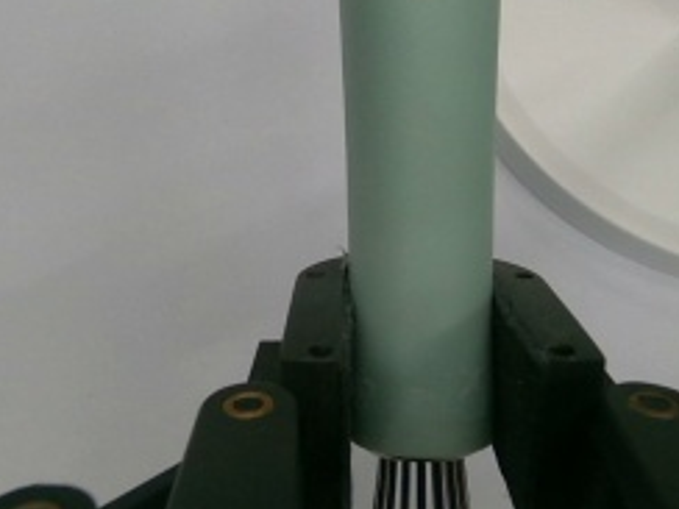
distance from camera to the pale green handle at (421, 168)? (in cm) 8.3
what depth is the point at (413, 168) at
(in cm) 8.3
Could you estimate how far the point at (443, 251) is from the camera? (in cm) 8.5
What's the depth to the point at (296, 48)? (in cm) 22.3
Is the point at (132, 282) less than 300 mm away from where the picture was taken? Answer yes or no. yes
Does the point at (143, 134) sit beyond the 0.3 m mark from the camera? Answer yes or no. no
